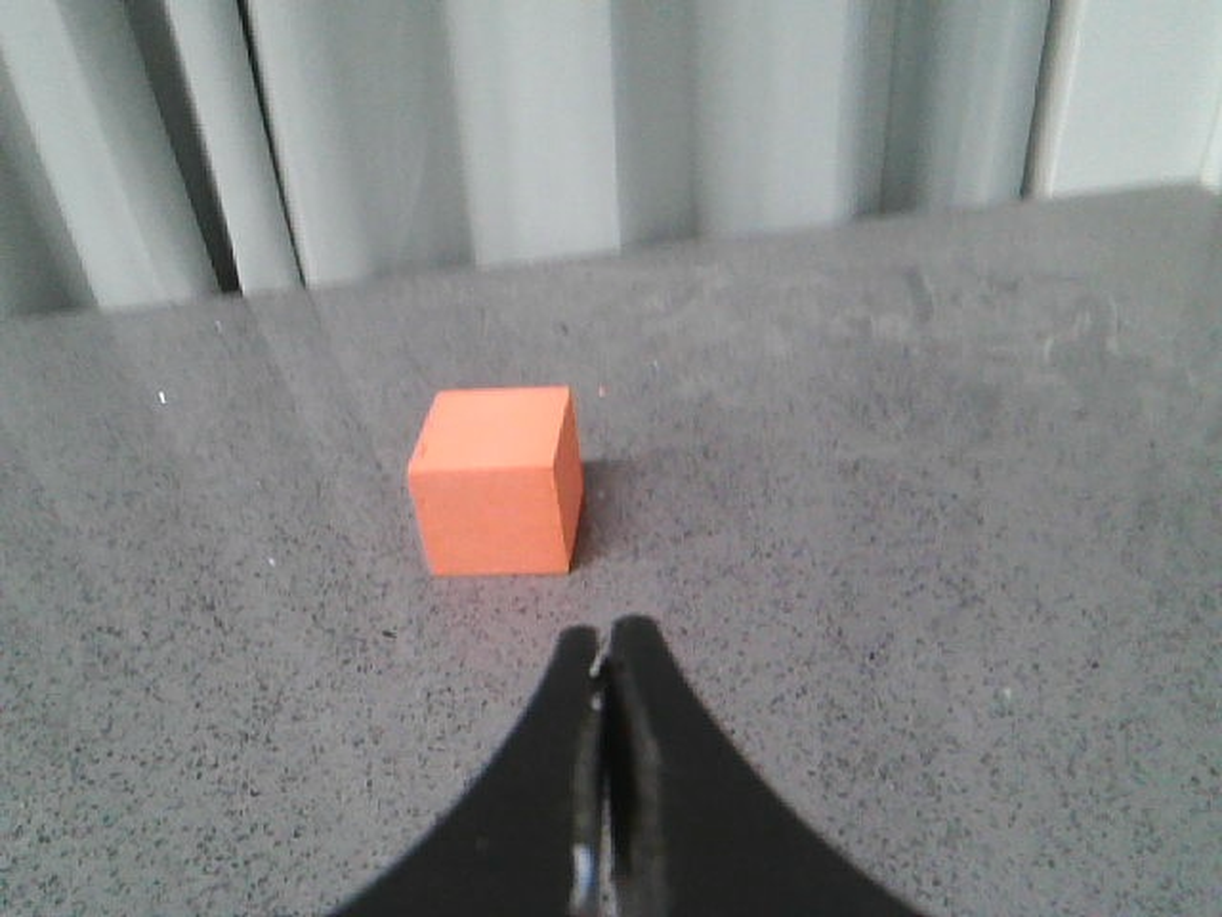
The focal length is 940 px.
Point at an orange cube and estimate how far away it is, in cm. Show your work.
Position in the image: (493, 469)
Opposite edges: (492, 390), (497, 574)
Span in the image = sqrt((497 - 492)^2 + (574 - 390)^2) = 184 px
Physical span: about 8.0 cm
Depth = focal length * physical span / span in the image = 940 * 8.0 / 184 = 40.9 cm
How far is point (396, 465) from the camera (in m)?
0.484
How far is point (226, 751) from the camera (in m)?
0.346
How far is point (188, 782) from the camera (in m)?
0.337
